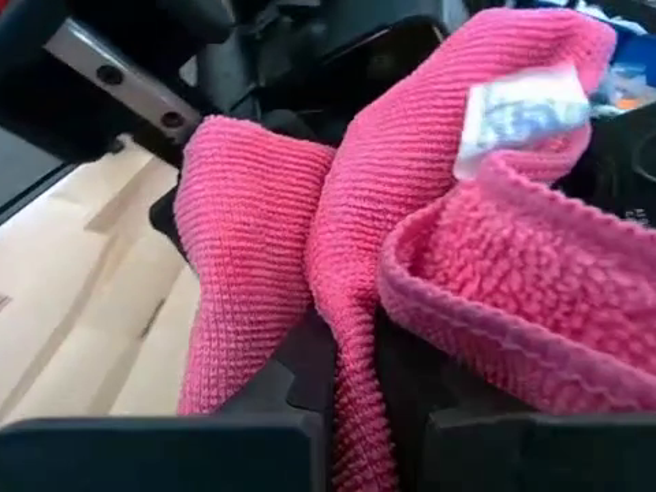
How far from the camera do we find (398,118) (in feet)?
0.313

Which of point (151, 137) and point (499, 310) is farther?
point (151, 137)

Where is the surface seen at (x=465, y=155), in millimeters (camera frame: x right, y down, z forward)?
(27, -18, 89)

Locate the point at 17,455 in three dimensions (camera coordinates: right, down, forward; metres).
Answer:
(-0.024, 0.016, 0.033)

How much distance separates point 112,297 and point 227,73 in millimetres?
190

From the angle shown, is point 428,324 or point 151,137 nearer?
point 428,324

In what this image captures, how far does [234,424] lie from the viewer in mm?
34

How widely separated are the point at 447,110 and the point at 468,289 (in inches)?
1.48

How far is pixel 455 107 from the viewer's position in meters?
0.093

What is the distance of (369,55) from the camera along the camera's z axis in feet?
0.443

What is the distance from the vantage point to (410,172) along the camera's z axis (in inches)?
3.62

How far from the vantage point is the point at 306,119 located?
140 mm

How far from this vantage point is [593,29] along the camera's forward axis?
0.314 feet

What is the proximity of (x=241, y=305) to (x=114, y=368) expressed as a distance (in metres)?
0.178

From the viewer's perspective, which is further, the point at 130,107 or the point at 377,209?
the point at 130,107

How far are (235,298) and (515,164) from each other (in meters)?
0.060

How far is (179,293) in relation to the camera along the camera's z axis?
0.954 feet
